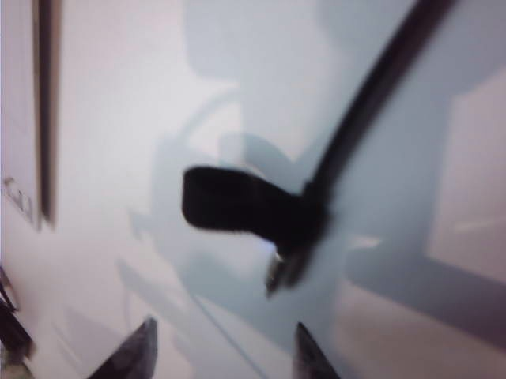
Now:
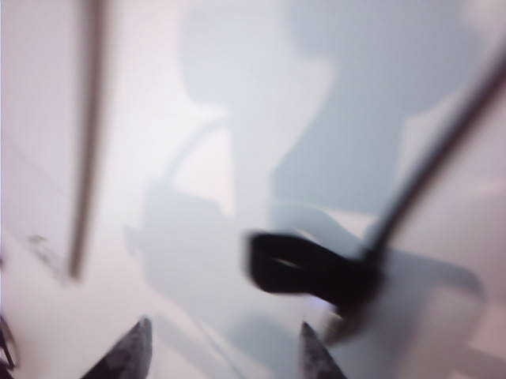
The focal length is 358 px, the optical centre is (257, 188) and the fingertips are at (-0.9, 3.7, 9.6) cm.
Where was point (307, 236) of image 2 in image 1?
[256, 172]
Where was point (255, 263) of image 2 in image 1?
[186, 198]
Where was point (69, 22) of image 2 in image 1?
out of view
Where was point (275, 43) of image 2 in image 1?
out of view
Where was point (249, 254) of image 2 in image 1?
[183, 189]
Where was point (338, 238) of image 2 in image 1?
[288, 174]
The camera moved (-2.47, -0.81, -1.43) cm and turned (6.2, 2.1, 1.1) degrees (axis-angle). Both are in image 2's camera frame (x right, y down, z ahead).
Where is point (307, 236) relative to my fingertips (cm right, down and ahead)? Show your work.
Match in image 1: (256, 172)
Lens distortion: small
Without the rotation = (256, 172) rotated by (-6.2, -2.1, -1.1) degrees = (243, 211)
Parallax in x = 243 - 307 = -64 px
Pixels from centre = 243 - 257 = -14 px
Depth = (focal length × move right - pixels from centre × move ahead) / parallax = (358 × (-2.47) - (-14) × (-1.43)) / (-64) = (-884.26 - 20.02) / (-64) = -904.28 / (-64) = 14.1 cm
Right of the camera = (x - centre x) × depth / focal length = (307 - 257) × 14.1 / 358 = 2.0 cm
Down from the camera = (y - centre y) × depth / focal length = (236 - 188) × 14.1 / 358 = 1.9 cm
Offset = (right, down, depth) - fingertips = (2.0, 1.9, 14.1) - (-0.9, 3.7, 9.6) = (2.9, -1.8, 4.5) cm
Would closing now pinch that exact spot? no
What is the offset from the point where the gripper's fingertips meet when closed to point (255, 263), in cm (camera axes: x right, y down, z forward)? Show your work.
Match in image 1: (186, 198)
Lens distortion: small
Without the rotation = (186, 198) rotated by (-6.2, -2.1, -1.1) degrees = (172, 239)
Parallax in x = 172 - 255 = -83 px
Pixels from centre = 172 - 257 = -85 px
Depth = (focal length × move right - pixels from centre × move ahead) / parallax = (358 × (-2.47) - (-85) × (-1.43)) / (-83) = (-884.26 - 121.55) / (-83) = -1005.81 / (-83) = 12.1 cm
Right of the camera = (x - centre x) × depth / focal length = (255 - 257) × 12.1 / 358 = -0.1 cm
Down from the camera = (y - centre y) × depth / focal length = (263 - 188) × 12.1 / 358 = 2.5 cm
Offset = (right, down, depth) - fingertips = (-0.1, 2.5, 12.1) - (-0.9, 3.7, 9.6) = (0.8, -1.2, 2.5) cm
Would closing now pinch that exact spot? no
